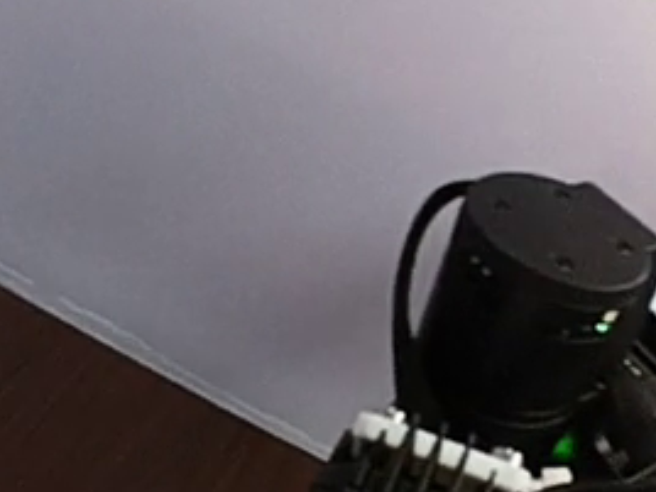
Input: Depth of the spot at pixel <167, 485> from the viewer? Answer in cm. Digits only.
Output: 64.8
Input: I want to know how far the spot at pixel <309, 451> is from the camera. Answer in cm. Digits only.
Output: 77.5
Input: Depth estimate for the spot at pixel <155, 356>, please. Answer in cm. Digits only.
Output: 82.0
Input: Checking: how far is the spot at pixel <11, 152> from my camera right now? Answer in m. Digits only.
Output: 0.801
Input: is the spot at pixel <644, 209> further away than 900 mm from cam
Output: no
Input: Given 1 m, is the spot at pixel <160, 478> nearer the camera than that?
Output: yes
